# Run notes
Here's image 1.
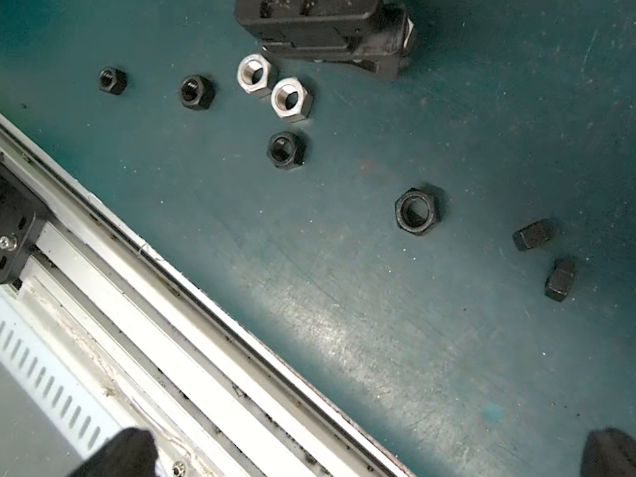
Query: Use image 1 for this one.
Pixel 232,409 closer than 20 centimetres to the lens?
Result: No
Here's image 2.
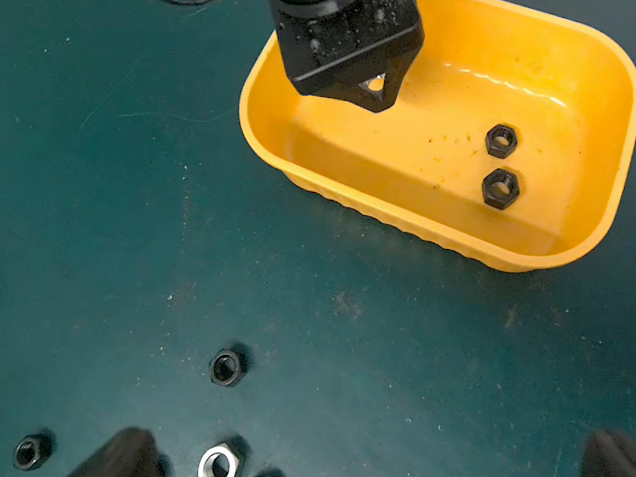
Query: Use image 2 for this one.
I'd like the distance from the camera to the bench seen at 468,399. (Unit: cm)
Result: 28.6 centimetres
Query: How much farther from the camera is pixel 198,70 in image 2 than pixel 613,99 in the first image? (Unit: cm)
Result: 18.4 centimetres
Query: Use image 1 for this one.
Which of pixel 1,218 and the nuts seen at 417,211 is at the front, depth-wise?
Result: The nuts seen at 417,211
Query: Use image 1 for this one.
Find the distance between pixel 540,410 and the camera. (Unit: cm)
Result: 23.2 centimetres
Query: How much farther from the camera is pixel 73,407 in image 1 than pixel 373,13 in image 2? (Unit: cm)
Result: 15.2 centimetres
